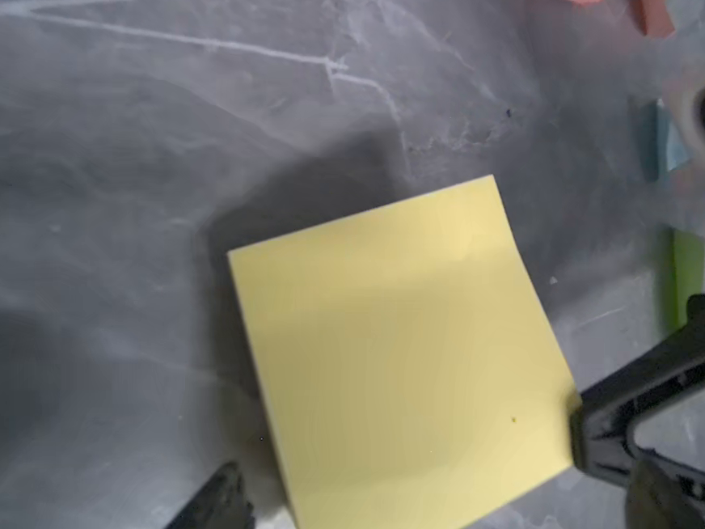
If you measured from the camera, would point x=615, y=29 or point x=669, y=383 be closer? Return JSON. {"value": "point x=669, y=383"}
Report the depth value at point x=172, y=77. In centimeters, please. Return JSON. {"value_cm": 13.8}
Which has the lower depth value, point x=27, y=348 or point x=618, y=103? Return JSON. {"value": "point x=27, y=348"}
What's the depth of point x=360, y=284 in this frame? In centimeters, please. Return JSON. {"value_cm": 13.2}
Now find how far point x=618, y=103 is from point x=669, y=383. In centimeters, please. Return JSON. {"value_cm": 23.4}
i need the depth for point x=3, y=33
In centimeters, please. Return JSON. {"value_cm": 11.7}
